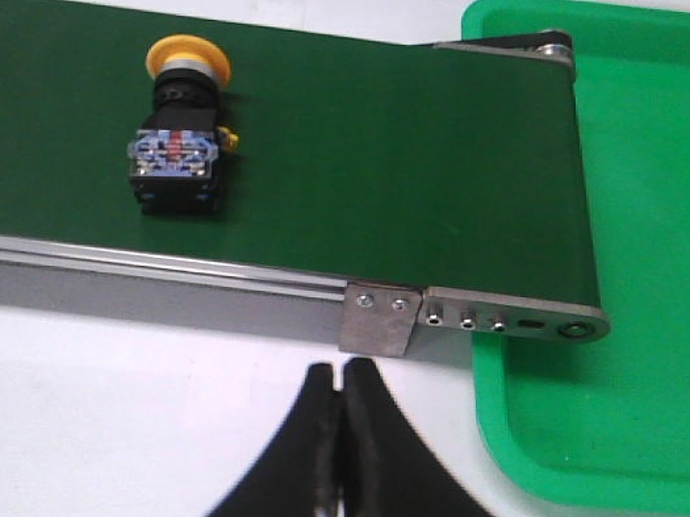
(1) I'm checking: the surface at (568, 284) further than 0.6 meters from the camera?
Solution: no
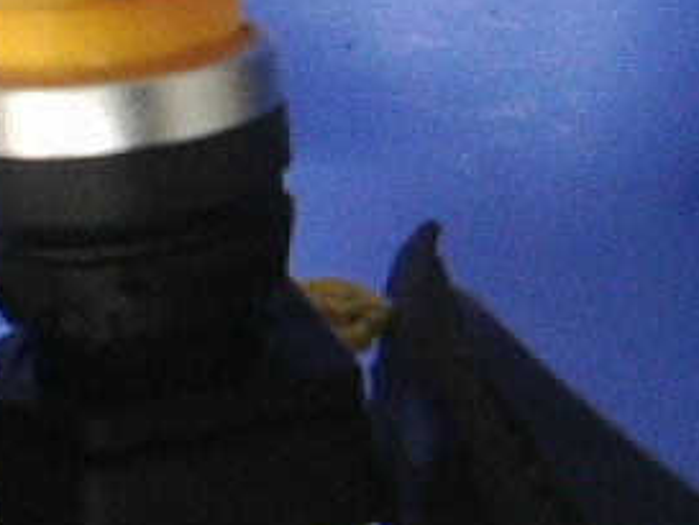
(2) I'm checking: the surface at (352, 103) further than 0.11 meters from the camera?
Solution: yes
